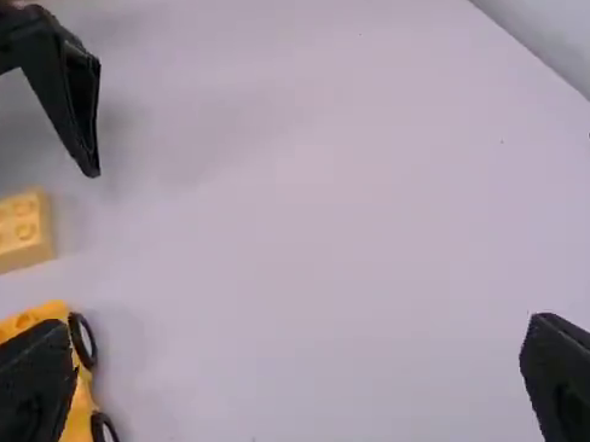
If a scanner read this picture from top to bottom, which of the yellow lego car at (90, 432) or the dark-edged wheel at (84, 342) would get scanned last? The yellow lego car
Suppose the dark-edged wheel at (84, 342) was the goal and the gripper had been traveling to the left as the camera sees it. Has it overshot or stopped short? Stopped short
Is the gripper's horizontal pixel coordinate larger or smaller than the yellow lego car at (90, 432)'s, when x is measured from the right edge of the camera image? Smaller
